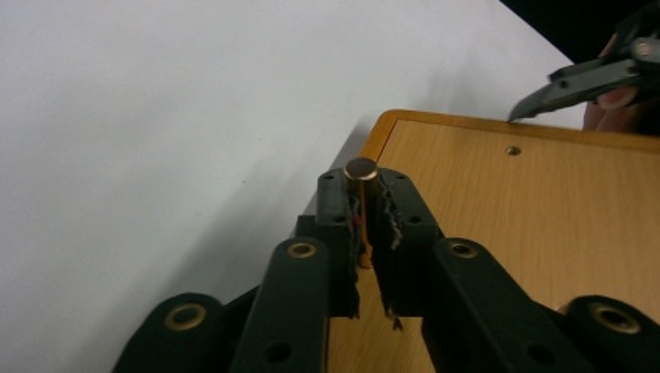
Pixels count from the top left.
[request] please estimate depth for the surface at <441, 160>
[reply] 14.3 centimeters
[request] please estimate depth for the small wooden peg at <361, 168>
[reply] 9.0 centimeters
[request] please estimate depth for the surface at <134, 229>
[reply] 10.8 centimeters
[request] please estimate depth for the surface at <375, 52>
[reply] 21.3 centimeters
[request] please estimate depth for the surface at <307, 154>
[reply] 15.2 centimeters
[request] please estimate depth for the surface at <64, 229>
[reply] 9.9 centimeters
